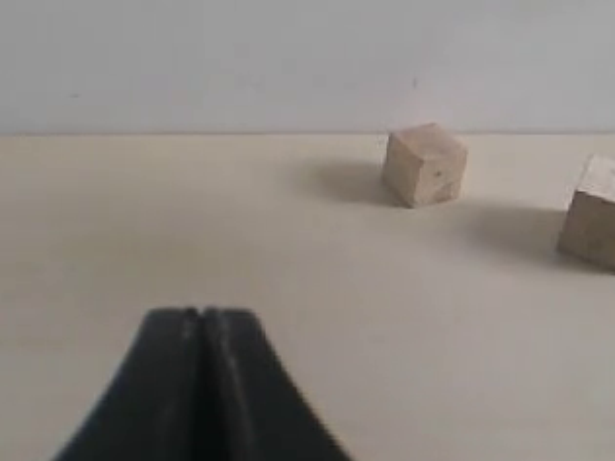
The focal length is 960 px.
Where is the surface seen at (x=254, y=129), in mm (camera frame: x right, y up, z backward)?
(-40, 77, -733)

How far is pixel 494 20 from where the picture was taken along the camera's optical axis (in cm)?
70.6

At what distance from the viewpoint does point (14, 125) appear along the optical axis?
0.694 meters

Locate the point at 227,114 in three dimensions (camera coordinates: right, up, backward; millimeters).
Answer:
(-60, 87, -720)

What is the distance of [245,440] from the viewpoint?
0.088 meters

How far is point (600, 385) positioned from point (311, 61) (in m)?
0.292

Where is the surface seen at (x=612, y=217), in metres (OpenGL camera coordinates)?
(0.188, 0.010, -0.631)

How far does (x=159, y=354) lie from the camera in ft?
0.336

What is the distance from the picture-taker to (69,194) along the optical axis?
64.7cm

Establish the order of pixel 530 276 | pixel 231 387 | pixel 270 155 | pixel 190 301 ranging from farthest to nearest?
pixel 270 155 > pixel 530 276 > pixel 190 301 > pixel 231 387

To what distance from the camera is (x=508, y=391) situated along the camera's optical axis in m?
0.553

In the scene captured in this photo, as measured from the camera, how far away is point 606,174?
0.650 m

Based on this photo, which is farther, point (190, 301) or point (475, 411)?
point (190, 301)

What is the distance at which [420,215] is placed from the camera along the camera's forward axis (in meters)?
0.671

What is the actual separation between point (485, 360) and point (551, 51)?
0.274 m

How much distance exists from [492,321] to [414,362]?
6.3 cm

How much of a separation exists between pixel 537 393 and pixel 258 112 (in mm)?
291

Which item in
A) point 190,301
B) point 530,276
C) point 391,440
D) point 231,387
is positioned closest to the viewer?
point 231,387

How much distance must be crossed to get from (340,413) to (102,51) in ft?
1.013

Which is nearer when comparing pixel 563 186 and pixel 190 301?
pixel 190 301

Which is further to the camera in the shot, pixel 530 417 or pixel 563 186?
pixel 563 186

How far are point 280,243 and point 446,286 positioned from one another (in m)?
0.106

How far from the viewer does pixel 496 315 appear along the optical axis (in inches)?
23.65
